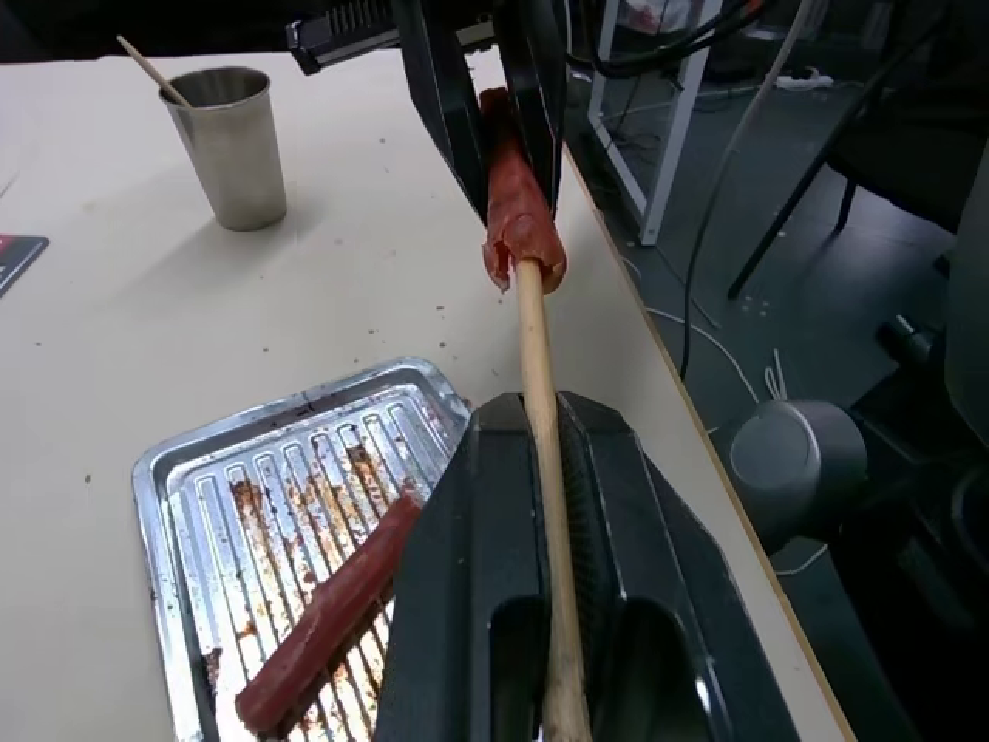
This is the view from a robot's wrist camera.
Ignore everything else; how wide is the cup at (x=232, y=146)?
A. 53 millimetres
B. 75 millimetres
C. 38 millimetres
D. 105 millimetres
A. 53 millimetres
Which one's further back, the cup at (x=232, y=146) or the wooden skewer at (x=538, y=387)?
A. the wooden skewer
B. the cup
B. the cup
